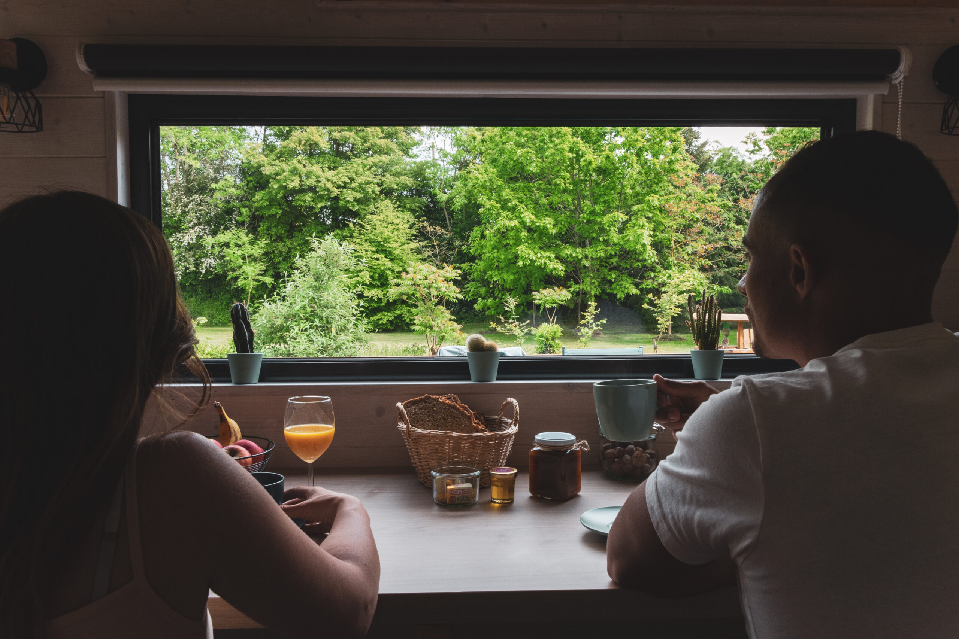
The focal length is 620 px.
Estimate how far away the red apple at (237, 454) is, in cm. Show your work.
Edge pixels: (228, 445), (251, 464)
Physical size ≈ 6.6 cm
Apparent size = √((251 - 228)² + (464 - 445)²) = 30 px
Distance = focal length · physical size / apparent size = 620 · 6.6 / 30 = 136.4 cm
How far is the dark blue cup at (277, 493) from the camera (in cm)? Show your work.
Edge pixels: (256, 472), (304, 525)
Physical size ≈ 13.4 cm
Apparent size = √((304 - 256)² + (525 - 472)²) = 72 px
Distance = focal length · physical size / apparent size = 620 · 13.4 / 72 = 115.4 cm
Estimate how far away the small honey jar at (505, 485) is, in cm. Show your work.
Edge pixels: (503, 466), (503, 503)
Physical size ≈ 8.3 cm
Apparent size = 503 - 466 = 37 px
Distance = focal length · physical size / apparent size = 620 · 8.3 / 37 = 139.1 cm
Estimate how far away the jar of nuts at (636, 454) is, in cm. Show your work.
Edge pixels: (599, 450), (658, 450)
Physical size ≈ 15.0 cm
Apparent size = 658 - 599 = 59 px
Distance = focal length · physical size / apparent size = 620 · 15.0 / 59 = 157.6 cm
